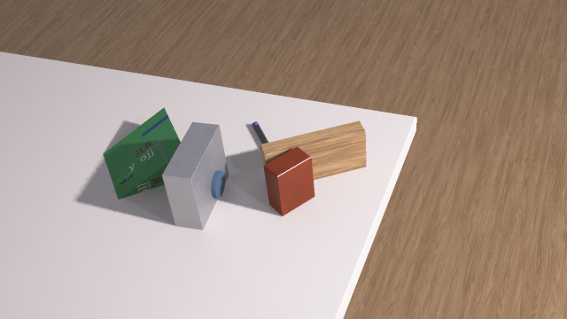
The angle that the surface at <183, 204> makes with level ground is 90°.
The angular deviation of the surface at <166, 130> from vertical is 65°.
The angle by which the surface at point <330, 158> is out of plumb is 0°.
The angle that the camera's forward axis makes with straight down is 49°.
